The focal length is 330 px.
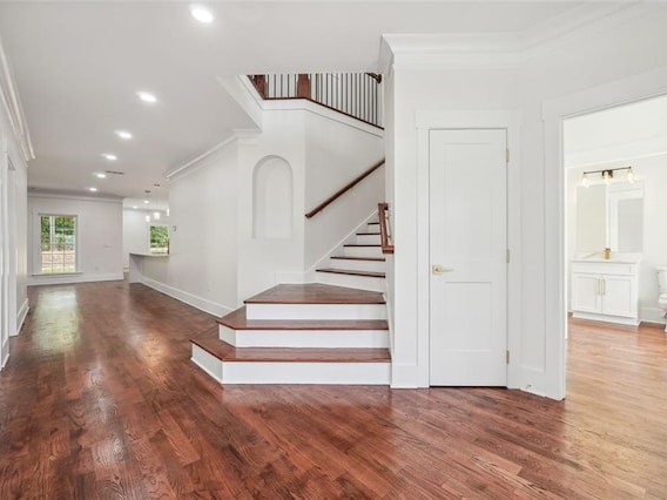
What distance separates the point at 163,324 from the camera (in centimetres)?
472

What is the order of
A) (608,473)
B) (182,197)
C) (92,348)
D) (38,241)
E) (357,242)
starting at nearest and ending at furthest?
1. (608,473)
2. (92,348)
3. (357,242)
4. (182,197)
5. (38,241)

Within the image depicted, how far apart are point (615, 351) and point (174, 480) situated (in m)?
4.11

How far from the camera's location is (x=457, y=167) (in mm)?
2548

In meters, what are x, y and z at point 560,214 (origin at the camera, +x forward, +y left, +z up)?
(2.32, -1.67, 0.26)

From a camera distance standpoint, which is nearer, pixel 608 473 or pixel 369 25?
pixel 608 473

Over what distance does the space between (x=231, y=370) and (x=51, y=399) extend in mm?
1273

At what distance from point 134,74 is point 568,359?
4.90 meters

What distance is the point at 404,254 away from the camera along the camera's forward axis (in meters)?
2.60

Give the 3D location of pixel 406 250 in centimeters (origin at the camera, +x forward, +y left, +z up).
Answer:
(260, -59, 0)

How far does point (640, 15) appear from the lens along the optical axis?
1.97m

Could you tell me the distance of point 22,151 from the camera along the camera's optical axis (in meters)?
4.99

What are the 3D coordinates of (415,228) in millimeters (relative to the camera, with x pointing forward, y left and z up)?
(2584, -657, 173)

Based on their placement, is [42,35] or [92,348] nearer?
[42,35]

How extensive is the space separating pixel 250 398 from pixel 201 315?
3169 mm

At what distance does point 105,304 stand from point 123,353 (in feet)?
12.0

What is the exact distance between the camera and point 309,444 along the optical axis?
1.88m

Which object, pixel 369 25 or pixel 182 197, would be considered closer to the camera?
pixel 369 25

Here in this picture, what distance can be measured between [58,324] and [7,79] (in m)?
3.36

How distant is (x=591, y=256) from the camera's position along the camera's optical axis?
4.93m

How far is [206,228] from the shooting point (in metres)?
5.49

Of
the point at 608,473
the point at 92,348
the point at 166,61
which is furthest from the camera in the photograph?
the point at 92,348

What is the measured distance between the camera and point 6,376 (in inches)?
118
